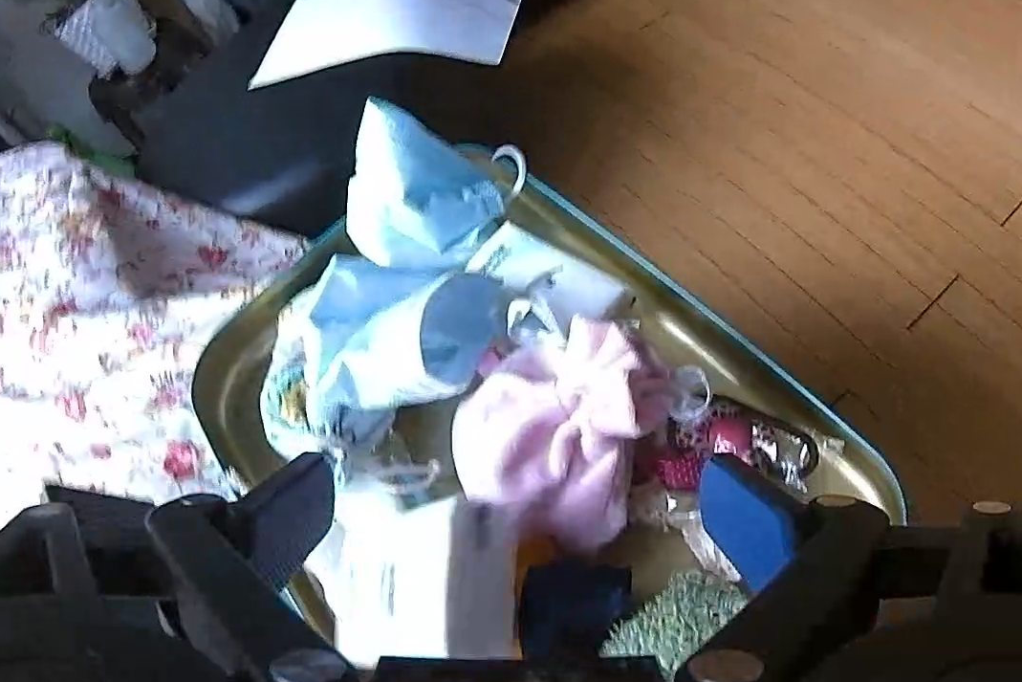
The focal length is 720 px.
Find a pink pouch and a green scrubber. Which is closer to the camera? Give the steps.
Pink pouch: pixel (548, 429), depth ≈ 21.9 cm
Green scrubber: pixel (681, 620), depth ≈ 19.4 cm
Compare the depths: 19.4 < 21.9
Closer: green scrubber
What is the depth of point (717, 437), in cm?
23.5
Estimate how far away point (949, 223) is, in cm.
65.7
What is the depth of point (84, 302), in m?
0.41
